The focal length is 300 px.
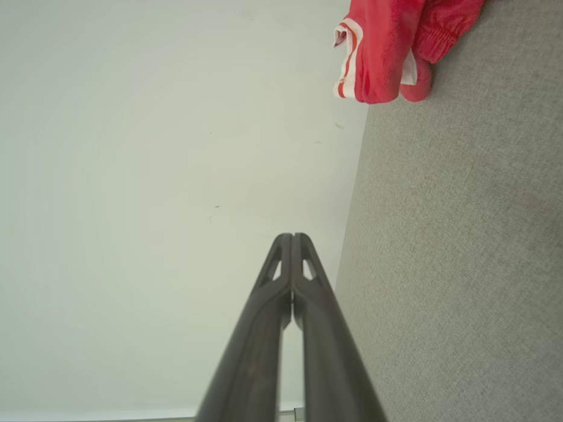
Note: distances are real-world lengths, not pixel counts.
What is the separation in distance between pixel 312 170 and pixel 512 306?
45.4cm

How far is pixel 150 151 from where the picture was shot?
532mm

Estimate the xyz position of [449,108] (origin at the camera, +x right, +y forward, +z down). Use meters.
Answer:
(0.108, 0.181, -0.066)

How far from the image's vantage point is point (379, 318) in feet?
0.950

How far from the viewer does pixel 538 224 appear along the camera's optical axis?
12.1 centimetres

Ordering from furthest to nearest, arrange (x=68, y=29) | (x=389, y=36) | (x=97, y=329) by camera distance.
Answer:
1. (x=97, y=329)
2. (x=68, y=29)
3. (x=389, y=36)

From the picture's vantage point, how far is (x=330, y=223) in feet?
2.084

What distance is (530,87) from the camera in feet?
0.406

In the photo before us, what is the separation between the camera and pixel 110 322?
737mm

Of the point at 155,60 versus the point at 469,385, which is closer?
the point at 469,385

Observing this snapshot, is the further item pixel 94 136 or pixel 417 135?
pixel 94 136

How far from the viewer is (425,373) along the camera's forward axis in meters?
0.207

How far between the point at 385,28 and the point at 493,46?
0.058 meters

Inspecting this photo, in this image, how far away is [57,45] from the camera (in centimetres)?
43.8

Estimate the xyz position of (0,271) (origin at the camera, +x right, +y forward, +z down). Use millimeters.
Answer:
(-593, 639, 127)

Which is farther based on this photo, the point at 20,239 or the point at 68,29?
the point at 20,239

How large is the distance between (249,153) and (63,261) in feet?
1.506

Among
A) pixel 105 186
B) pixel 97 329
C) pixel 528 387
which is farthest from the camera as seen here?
pixel 97 329

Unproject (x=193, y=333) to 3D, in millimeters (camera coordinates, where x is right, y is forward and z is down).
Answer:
(-228, 780, 318)

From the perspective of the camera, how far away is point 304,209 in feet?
2.008

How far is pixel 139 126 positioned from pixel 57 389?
0.828 meters

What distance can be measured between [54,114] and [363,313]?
561mm

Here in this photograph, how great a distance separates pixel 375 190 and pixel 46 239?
64.7cm
